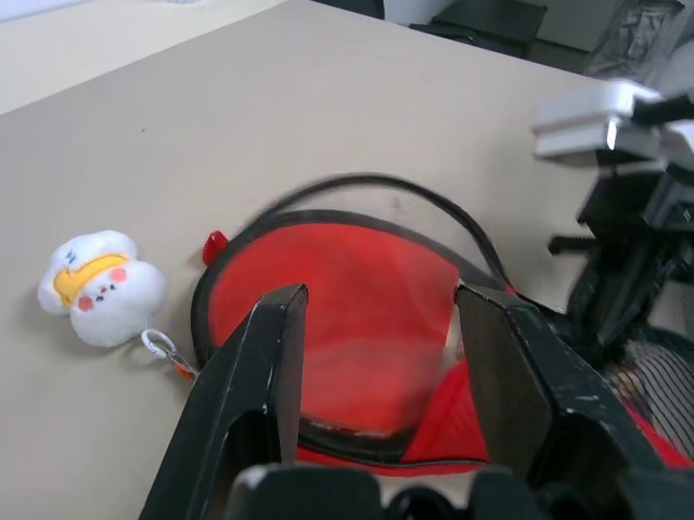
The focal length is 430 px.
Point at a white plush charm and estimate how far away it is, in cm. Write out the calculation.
Position in the image: (94, 282)
Opposite edges: (57, 249), (150, 325)
Span in the image = sqrt((150 - 57)^2 + (325 - 249)^2) = 120 px
Physical span: about 6.5 cm
Distance from the camera = focal length * physical span / span in the image = 430 * 6.5 / 120 = 23.3 cm
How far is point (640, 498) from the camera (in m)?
0.057
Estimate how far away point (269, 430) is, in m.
0.062
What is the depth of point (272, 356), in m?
0.067
